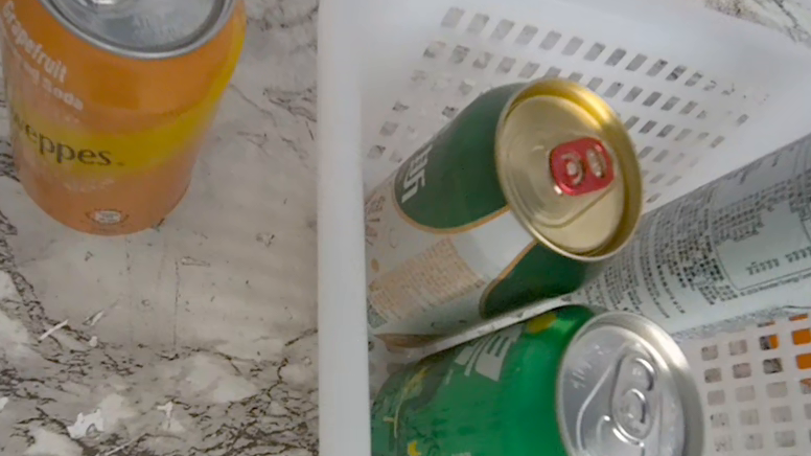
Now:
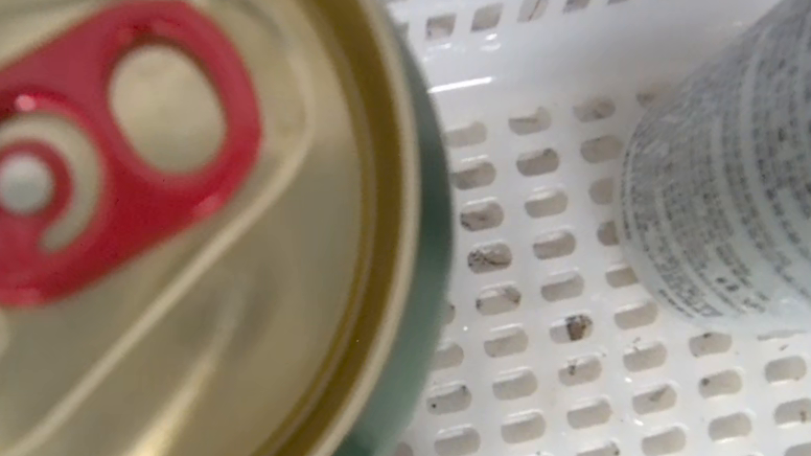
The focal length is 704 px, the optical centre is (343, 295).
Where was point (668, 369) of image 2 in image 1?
hidden
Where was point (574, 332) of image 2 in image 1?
hidden
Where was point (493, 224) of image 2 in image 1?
hidden
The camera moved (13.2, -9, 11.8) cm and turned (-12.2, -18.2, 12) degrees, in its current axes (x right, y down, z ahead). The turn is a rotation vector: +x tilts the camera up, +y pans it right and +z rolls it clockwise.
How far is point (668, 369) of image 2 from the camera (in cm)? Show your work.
Match in image 1: hidden, so can't triangulate
Depth ≈ 16.5 cm
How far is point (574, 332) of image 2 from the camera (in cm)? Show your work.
Match in image 1: hidden, so can't triangulate
Depth ≈ 16.6 cm
